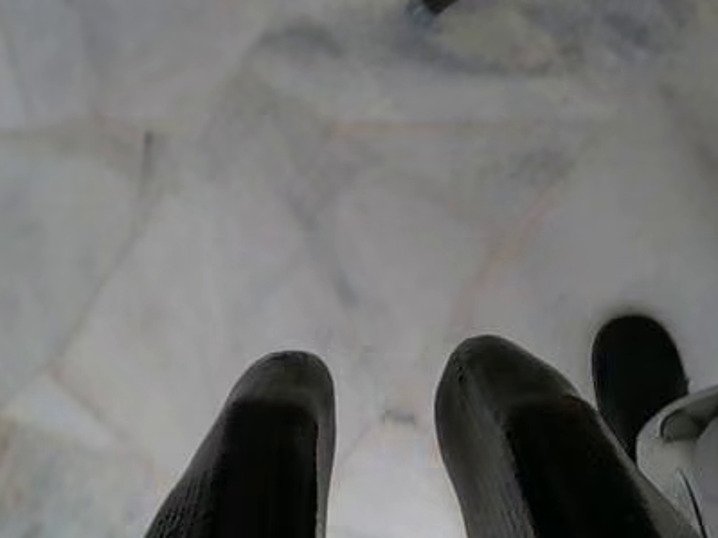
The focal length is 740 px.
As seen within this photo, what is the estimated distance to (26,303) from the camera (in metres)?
0.845

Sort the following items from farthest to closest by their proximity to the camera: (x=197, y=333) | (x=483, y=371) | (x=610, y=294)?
(x=197, y=333)
(x=610, y=294)
(x=483, y=371)

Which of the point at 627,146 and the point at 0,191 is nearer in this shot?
the point at 627,146

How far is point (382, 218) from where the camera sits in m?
0.726

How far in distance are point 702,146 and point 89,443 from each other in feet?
2.237

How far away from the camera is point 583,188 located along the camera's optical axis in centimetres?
67.6

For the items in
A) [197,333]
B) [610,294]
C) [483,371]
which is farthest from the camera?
[197,333]

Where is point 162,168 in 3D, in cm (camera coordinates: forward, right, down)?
(80.7, -21.2, -10.7)

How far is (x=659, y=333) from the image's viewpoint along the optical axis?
0.648 metres

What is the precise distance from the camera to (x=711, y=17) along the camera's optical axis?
2.164ft

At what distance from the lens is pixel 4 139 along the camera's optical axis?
0.868m

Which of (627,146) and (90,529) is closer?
(627,146)

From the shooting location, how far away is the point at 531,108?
27.34 inches

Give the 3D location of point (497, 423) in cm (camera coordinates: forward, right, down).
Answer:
(7.3, 1.4, 1.5)

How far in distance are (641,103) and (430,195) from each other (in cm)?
19.8

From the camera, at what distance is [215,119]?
0.794m

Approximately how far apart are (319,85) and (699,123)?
1.147 ft

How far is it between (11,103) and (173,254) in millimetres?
282

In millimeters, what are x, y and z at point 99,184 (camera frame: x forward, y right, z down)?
(830, -289, -93)

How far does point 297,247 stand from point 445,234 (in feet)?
0.487

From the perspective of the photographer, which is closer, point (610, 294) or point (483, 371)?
point (483, 371)

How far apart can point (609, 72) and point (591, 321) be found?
8.63 inches

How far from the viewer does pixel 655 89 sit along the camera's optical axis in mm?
667
